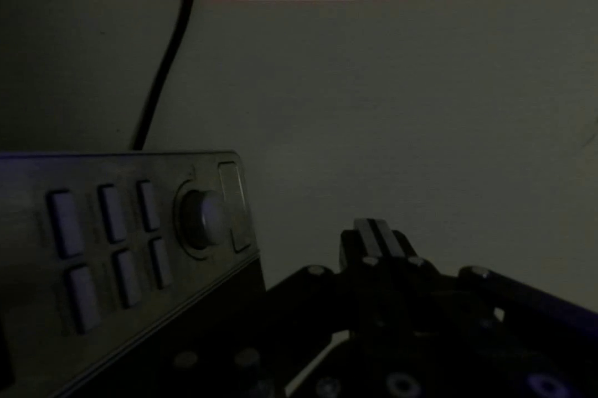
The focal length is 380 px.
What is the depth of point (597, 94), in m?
0.231
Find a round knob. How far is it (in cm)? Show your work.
Location: (204, 216)
Opposite edges: (196, 190), (210, 245)
Apparent size = √((210 − 196)² + (245 − 190)²) = 57 px
Real size ≈ 3.1 cm
Depth = focal length × real size ÷ apparent size = 380 × 3.1 ÷ 57 = 20.7 cm
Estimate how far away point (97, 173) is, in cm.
15.3
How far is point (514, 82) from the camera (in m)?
0.242
